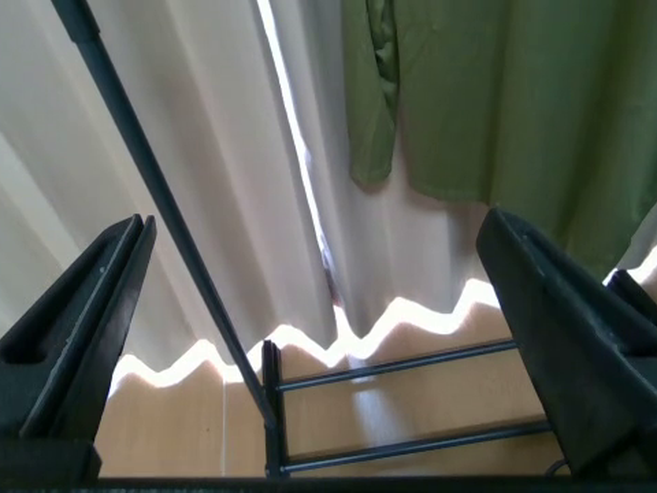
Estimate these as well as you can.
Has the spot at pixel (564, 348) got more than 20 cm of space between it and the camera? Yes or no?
No.
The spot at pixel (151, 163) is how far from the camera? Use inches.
Approximately 17.4 in.
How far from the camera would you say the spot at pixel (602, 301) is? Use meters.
Approximately 0.118 m.
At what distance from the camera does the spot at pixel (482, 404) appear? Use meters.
Approximately 0.851 m.
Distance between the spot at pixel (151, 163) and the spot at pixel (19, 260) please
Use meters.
Approximately 0.496 m.
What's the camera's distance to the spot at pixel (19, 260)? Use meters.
Approximately 0.751 m.
